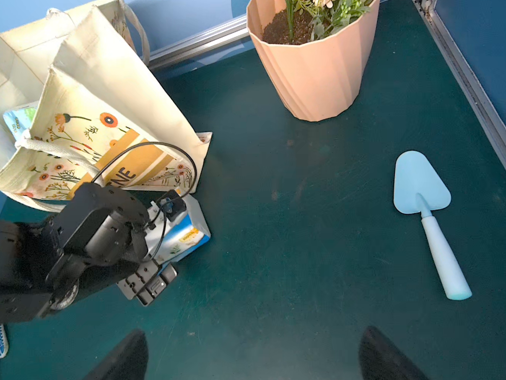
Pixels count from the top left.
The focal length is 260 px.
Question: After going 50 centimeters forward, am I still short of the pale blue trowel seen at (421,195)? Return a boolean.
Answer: False

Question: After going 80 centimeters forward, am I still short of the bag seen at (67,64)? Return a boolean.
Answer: False

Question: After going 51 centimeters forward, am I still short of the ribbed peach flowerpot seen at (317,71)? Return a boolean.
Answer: False

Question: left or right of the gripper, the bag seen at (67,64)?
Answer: Left

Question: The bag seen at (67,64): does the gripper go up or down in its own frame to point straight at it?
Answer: Up

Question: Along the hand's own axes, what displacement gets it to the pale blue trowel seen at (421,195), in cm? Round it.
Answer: 26 centimeters to the right; 8 centimeters down; 29 centimeters forward

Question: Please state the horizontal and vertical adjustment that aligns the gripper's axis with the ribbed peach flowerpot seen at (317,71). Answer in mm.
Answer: 100 millimeters to the right; 77 millimeters up

